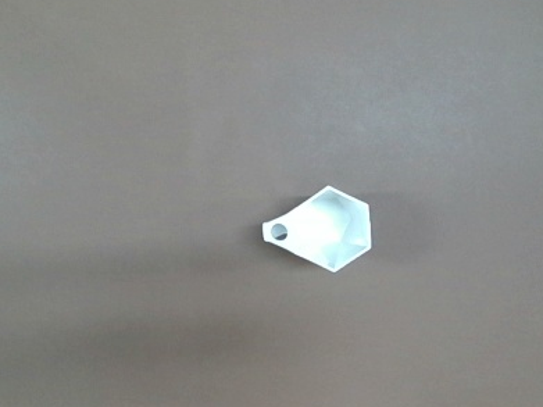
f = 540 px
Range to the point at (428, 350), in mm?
641 mm
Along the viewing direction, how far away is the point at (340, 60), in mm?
627 mm
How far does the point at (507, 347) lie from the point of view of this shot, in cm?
63.5 cm
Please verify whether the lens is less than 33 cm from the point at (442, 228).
no
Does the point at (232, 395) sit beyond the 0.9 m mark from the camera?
no
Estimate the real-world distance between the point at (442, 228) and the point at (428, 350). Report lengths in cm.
15.2 cm
